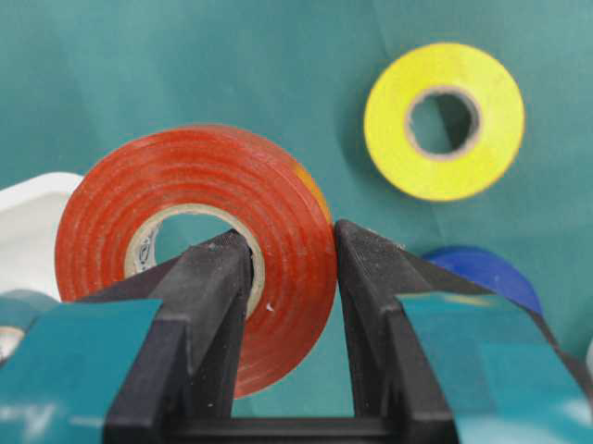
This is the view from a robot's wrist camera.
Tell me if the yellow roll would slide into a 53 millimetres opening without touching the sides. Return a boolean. false
